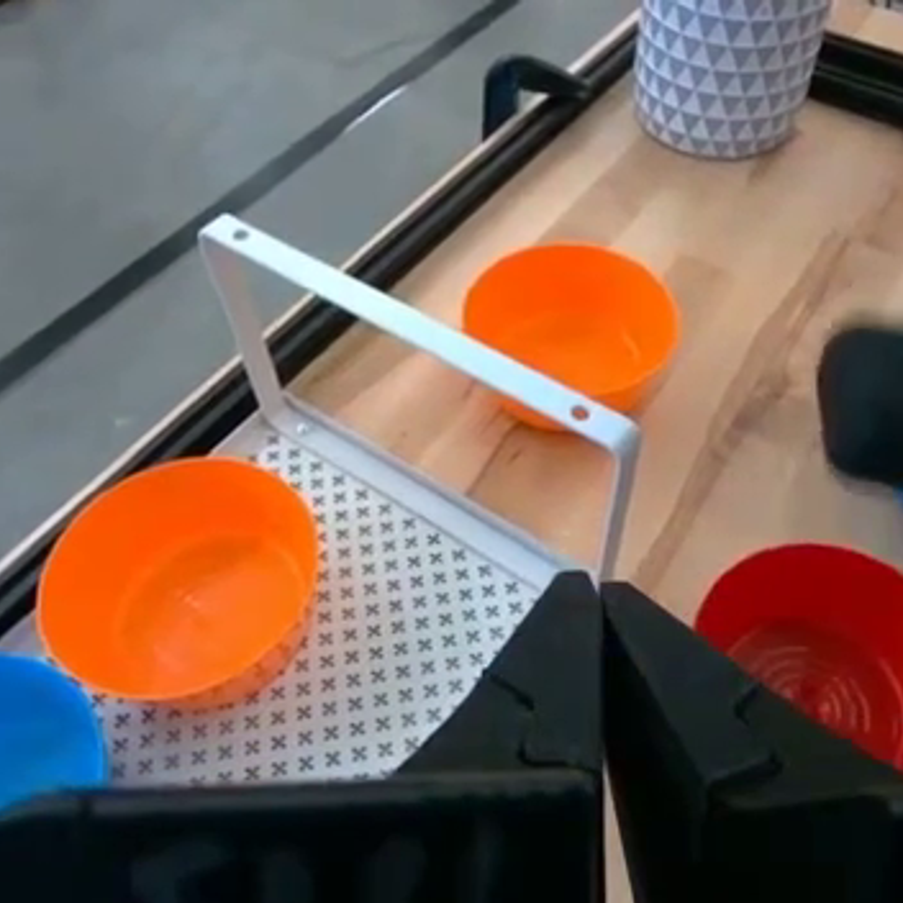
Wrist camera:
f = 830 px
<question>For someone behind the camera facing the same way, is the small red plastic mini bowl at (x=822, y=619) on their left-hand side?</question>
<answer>No</answer>
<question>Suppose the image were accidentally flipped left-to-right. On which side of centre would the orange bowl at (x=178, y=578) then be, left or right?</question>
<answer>Right</answer>
